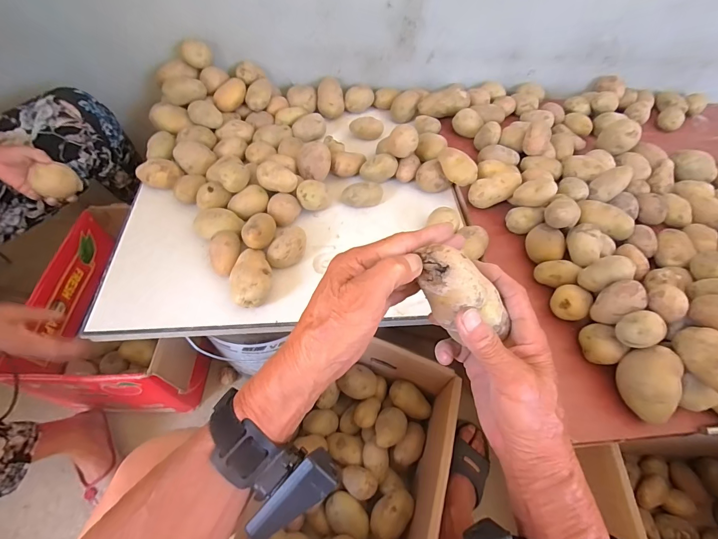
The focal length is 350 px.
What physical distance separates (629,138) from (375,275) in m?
0.714

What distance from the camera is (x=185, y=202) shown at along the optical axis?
23.64 inches

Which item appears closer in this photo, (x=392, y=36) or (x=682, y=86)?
(x=392, y=36)

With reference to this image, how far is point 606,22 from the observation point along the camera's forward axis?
0.744 meters

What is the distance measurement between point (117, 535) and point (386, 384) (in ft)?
1.913

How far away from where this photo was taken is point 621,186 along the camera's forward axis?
614 millimetres

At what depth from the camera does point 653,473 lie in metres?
0.711

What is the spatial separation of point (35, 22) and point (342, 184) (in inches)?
26.33

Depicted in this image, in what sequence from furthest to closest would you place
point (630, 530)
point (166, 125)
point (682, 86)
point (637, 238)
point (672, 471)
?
point (682, 86)
point (672, 471)
point (166, 125)
point (637, 238)
point (630, 530)

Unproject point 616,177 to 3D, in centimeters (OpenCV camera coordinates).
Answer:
(45.0, -16.0, 61.6)

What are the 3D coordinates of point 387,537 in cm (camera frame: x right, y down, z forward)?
(4.8, 44.7, 58.8)

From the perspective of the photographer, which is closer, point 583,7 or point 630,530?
point 630,530

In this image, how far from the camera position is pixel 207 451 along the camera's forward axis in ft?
0.792

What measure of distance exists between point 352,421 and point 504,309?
0.525 m

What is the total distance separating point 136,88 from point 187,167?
1.108 ft

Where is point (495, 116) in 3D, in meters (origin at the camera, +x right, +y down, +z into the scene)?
(0.296, -0.331, 0.765)

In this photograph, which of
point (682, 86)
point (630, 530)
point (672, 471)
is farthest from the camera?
point (682, 86)

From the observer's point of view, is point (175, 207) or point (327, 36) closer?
point (175, 207)

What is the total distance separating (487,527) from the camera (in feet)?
0.875

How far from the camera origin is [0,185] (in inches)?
26.30

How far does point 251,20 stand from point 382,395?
2.653 feet

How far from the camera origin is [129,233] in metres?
0.583

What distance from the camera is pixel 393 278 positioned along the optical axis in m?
0.254
